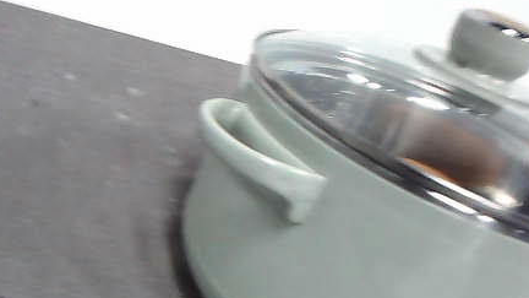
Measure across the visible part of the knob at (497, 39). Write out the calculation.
Physical span ≈ 3.0 cm
Opposite edges: (486, 73), (505, 18)
Span in pixels = √((505 - 486)² + (73 - 18)²) = 58 px
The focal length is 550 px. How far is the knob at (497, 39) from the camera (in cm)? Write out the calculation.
Distance = focal length · physical span / span in pixels = 550 · 3.0 / 58 = 28.4 cm
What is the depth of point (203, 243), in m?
0.307
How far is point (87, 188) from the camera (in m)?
0.395
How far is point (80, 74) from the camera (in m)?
0.572
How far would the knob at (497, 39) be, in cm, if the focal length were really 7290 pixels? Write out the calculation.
Distance = focal length · physical span / span in pixels = 7290 · 3.0 / 58 = 377.1 cm
